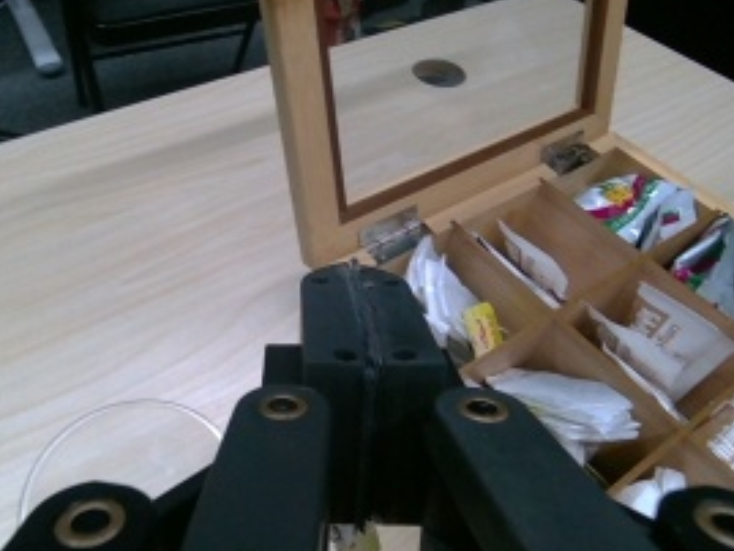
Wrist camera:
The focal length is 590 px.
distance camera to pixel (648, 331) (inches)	12.5
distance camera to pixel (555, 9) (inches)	13.5
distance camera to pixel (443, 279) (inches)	11.5
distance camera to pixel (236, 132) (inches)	18.6
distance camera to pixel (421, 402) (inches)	3.3
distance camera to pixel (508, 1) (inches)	12.6
